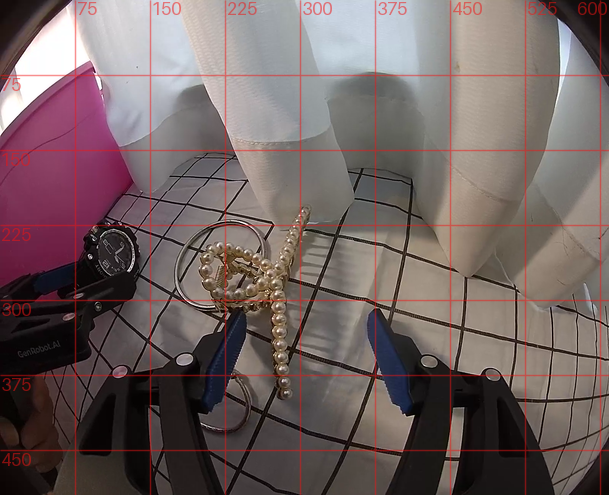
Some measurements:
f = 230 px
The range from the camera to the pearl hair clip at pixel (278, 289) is 11.0 centimeters.
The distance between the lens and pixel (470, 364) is 10.1 centimeters.
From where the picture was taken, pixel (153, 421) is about 9.6 centimeters away.
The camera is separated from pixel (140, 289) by 15.0 centimeters.
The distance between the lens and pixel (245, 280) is 14.4 centimeters.
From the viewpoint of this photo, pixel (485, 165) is 7.2 centimeters away.
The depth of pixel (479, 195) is 8.3 centimeters.
